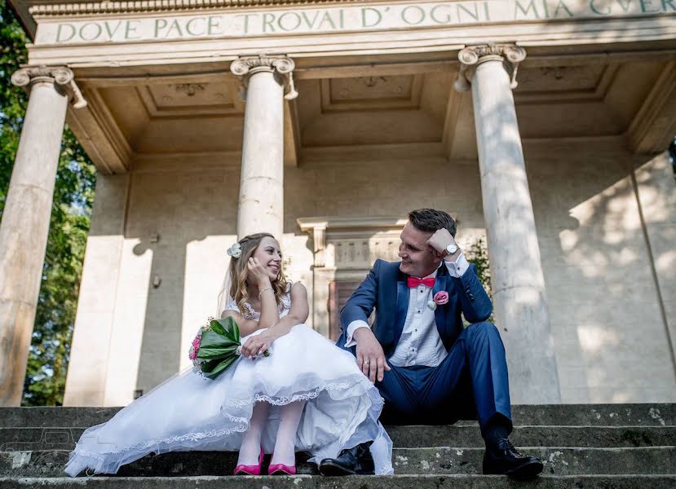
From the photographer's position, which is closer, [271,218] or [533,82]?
[271,218]

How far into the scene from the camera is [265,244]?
4105 mm

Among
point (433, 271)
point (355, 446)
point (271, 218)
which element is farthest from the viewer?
point (271, 218)

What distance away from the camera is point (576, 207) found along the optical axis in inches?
464

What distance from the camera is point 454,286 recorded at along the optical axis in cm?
359

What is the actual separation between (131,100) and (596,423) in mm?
9937

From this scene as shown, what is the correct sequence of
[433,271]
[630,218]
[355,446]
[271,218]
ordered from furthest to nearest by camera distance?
[630,218], [271,218], [433,271], [355,446]

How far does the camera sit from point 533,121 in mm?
12102

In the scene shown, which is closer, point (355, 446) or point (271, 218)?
point (355, 446)

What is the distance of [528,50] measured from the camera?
8930 millimetres

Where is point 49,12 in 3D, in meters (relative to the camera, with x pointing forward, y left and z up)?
(9.53, 4.58, 3.68)

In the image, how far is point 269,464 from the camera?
3010 millimetres

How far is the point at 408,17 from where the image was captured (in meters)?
9.16

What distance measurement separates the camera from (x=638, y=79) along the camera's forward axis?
35.5ft

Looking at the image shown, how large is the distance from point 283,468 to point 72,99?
8.37m

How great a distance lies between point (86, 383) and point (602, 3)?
1059 cm

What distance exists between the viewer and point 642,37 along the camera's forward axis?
28.6 feet

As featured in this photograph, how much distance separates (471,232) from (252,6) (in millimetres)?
5724

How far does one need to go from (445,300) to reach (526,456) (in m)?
1.12

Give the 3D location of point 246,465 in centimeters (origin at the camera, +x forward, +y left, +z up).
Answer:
(293, 45, -108)

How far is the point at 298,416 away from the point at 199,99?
9.94m

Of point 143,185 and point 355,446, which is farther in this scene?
point 143,185

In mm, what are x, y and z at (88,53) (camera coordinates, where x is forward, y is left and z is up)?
(9219, 3829, 2934)
